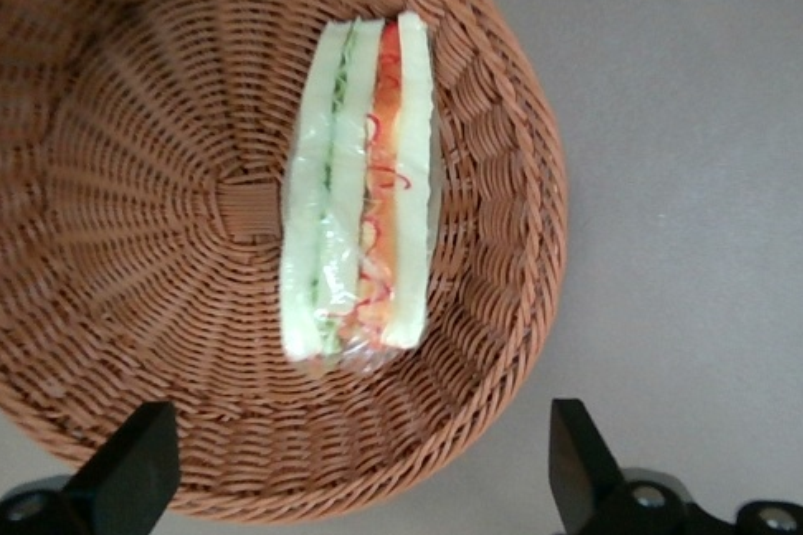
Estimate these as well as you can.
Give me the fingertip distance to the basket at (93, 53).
Close to 23.9 cm.
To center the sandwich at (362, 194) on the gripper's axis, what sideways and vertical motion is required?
Move 1.7 cm to the left and 4.7 cm up.
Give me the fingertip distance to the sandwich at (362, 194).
Close to 9.1 cm.
